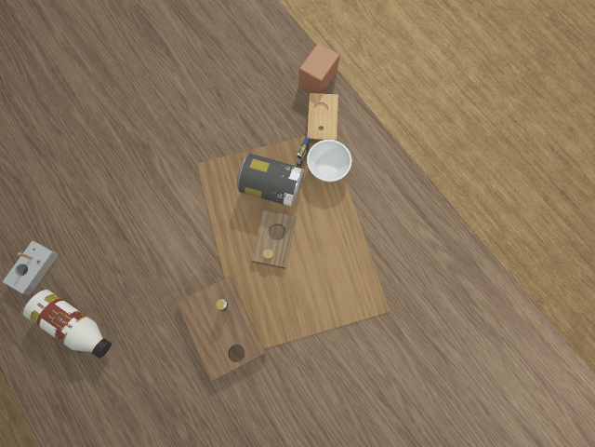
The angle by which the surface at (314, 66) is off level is 0°.
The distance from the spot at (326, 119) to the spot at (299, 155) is 109 millimeters.
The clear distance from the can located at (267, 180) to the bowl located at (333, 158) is 11 millimeters.
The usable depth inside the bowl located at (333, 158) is 33 millimeters.
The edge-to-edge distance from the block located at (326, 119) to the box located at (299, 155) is 11 millimeters.
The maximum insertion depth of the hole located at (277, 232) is 11 millimeters.
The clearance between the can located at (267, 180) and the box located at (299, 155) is 18 millimeters.
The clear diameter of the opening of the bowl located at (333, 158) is 77 millimeters.
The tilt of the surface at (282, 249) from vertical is 90°.
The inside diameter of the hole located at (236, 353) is 29 millimeters.
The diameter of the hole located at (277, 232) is 32 millimeters.
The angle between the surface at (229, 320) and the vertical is 90°.
